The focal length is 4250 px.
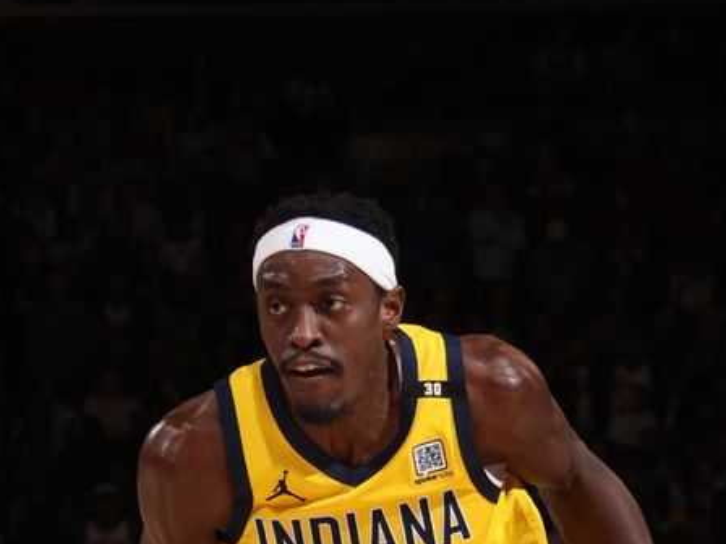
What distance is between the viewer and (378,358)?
8.85 meters

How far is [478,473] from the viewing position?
8.82 m

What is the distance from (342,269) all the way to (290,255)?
115mm

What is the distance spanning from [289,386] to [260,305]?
13.9 inches

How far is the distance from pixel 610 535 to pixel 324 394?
1012mm

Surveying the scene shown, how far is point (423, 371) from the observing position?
8.94 meters

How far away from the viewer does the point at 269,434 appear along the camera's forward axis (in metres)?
8.79

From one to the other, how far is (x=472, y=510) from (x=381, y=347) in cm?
40

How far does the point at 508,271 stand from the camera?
25020 mm

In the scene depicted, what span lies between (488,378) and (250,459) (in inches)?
21.2

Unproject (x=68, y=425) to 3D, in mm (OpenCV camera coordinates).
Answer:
(-1652, 860, 23831)

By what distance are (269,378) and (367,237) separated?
1.20 feet

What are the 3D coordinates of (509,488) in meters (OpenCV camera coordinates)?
(0.31, 0.46, 9.10)

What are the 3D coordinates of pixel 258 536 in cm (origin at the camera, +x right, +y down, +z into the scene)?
(-22, 55, 878)

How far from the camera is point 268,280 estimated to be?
870 cm

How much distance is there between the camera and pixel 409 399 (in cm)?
884

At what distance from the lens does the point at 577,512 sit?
930 cm

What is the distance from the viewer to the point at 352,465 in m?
8.84
